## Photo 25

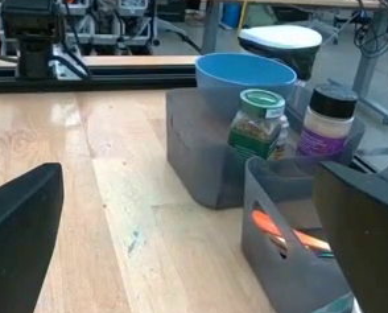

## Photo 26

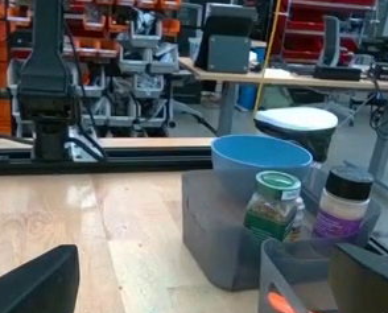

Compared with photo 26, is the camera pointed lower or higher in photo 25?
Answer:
lower
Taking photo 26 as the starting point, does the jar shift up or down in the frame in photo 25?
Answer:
up
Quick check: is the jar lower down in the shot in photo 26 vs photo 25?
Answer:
yes
